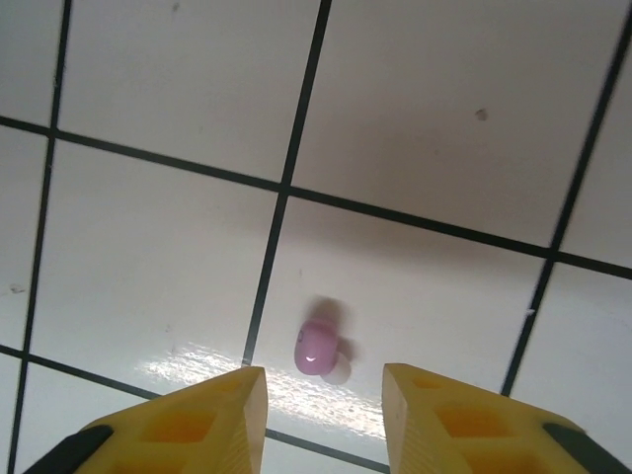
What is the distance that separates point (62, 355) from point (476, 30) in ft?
0.69

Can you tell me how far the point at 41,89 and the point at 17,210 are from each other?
0.05 m

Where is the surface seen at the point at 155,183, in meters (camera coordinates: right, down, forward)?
(-0.064, -0.023, 0.155)

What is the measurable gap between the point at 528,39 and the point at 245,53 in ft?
0.32

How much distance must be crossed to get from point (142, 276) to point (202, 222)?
3.6 cm

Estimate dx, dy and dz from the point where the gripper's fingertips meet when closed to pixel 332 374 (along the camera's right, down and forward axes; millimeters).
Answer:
(4, 18, 61)

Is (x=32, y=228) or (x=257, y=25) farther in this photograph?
(x=32, y=228)

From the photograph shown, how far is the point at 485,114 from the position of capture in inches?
5.31

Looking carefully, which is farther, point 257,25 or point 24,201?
point 24,201

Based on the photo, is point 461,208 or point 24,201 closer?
point 461,208

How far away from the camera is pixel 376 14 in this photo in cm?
13.6

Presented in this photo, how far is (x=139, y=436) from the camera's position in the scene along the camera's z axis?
6.1 cm

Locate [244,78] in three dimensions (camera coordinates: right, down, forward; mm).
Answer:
(-27, -61, 145)

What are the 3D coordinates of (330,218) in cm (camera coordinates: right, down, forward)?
(0.5, -0.8, 14.7)

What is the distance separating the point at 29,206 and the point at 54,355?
0.07 metres

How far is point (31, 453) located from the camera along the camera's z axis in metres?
0.18

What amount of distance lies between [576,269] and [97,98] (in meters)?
0.19

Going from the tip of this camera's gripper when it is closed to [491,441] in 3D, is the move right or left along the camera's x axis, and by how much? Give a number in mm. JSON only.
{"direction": "right", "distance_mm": 24}

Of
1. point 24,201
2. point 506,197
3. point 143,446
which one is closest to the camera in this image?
point 143,446

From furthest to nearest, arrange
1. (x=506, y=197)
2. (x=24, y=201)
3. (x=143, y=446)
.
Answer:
(x=24, y=201)
(x=506, y=197)
(x=143, y=446)

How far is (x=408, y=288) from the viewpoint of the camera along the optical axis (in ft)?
0.48

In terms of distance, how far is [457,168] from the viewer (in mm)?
138

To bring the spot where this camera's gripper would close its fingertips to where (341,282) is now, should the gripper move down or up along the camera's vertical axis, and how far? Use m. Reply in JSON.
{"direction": "up", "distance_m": 0.018}

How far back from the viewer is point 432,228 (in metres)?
0.14

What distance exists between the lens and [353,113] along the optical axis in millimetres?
141

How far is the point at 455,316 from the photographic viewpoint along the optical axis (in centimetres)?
14.5

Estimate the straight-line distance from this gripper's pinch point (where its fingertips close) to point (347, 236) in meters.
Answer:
0.07
